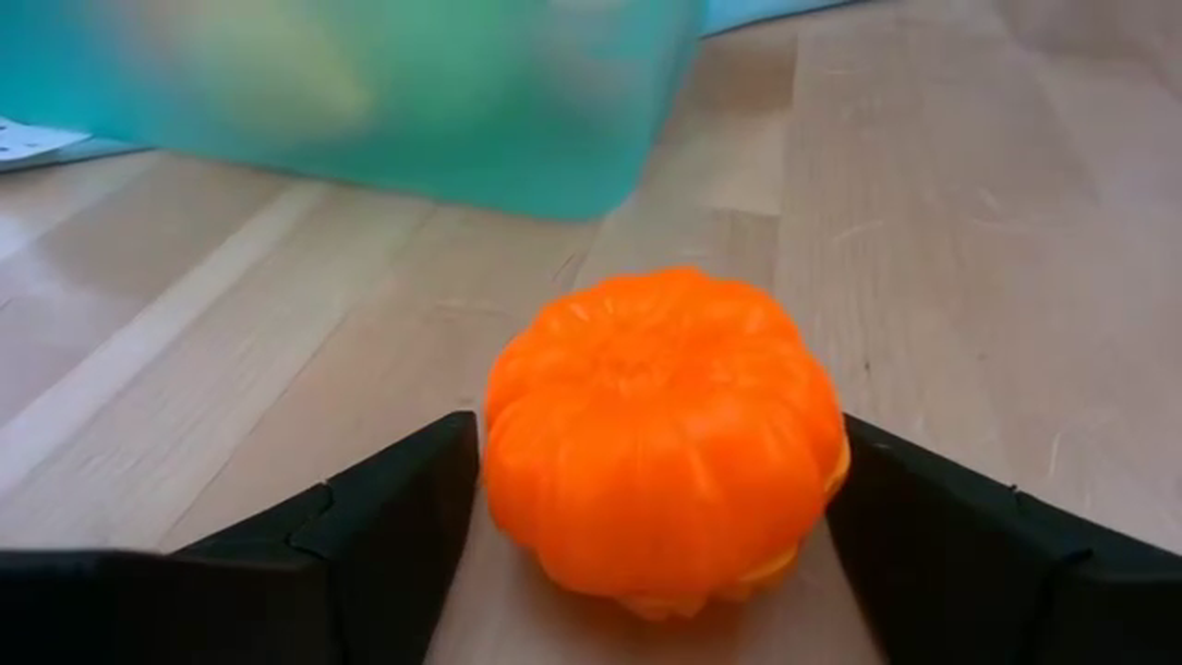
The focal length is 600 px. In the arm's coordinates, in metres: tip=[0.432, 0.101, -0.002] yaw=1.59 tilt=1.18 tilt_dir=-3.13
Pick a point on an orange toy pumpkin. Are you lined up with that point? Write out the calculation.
Orange toy pumpkin: at (656, 433)
Going straight down, the gripper lands at: (651, 442)
Gap right in the picture: about -0.003 m
Gap up in the picture: about -0.026 m
Picture right, in the arm's axes = (cos(yaw), sin(yaw)) = (cos(1.59), sin(1.59)) = (-0.019, 1.000)
Picture up, in the arm's axes = (-sin(yaw), cos(yaw)) = (-1.000, -0.019)
Move = gap right * picture right + gap up * picture up = -0.003 * (-0.019, 1.000) + (-0.026) * (-1.000, -0.019) = (0.026, -0.003) m
Goal = tip + move = (0.432, 0.101) + (0.026, -0.003) = (0.458, 0.098) m
Distance to move = sqrt(0.026^2 + (-0.003)^2) = 0.026 m
Lined up (within 0.02 m)? 0.026 >= 0.02, so no
